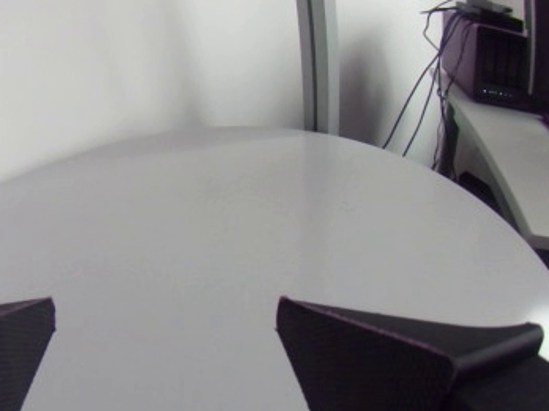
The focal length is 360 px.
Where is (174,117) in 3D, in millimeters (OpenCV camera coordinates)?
(-209, -192, 735)

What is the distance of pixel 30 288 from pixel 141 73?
1.570 ft

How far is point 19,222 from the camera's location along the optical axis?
44.7cm

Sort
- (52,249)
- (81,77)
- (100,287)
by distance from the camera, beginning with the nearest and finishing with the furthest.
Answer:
(100,287) → (52,249) → (81,77)

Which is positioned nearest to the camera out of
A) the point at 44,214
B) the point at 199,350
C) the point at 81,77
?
the point at 199,350

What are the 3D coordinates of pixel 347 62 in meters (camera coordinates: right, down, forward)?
(0.226, -0.396, 0.949)

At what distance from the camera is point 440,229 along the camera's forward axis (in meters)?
0.424

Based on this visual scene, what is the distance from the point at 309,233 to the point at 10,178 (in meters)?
0.581

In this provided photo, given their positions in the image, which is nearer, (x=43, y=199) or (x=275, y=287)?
(x=275, y=287)

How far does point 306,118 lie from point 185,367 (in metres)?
0.516

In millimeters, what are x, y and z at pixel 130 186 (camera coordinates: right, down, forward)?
(-219, -30, 518)

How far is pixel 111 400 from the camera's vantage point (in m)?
0.246

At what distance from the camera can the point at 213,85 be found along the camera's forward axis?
0.754m

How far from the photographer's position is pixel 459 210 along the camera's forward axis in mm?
455

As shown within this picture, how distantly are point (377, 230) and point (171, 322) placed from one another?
10.23 inches

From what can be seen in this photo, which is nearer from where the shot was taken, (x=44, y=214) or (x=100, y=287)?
(x=100, y=287)

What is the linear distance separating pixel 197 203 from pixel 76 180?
0.244m

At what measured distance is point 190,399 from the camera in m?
0.255

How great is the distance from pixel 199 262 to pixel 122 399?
175 millimetres

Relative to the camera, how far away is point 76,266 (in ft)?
1.229

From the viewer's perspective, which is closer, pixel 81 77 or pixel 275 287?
pixel 275 287

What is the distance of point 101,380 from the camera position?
26.1 cm

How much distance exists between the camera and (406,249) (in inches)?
15.60
